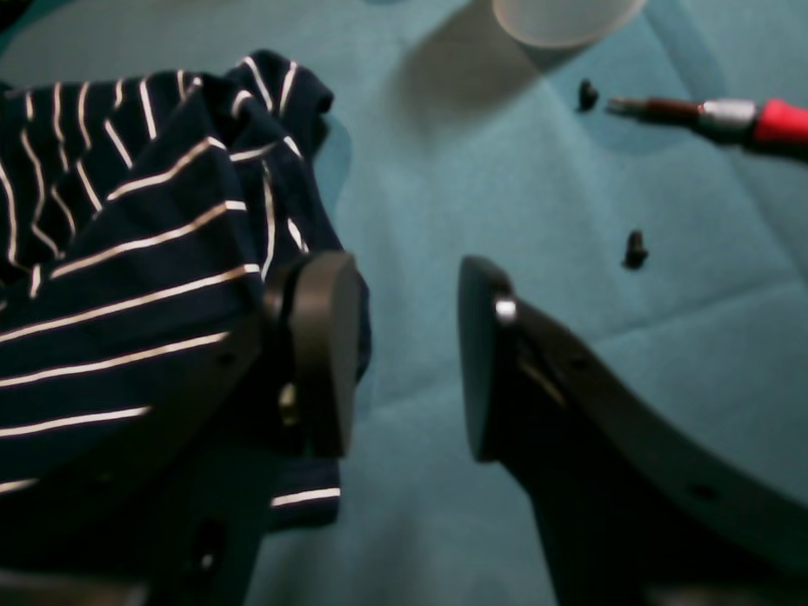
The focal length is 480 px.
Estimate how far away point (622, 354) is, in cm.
19.8
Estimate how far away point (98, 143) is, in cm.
29.1
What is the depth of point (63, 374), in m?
0.227
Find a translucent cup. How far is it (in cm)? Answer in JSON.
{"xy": [550, 22], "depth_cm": 24.7}
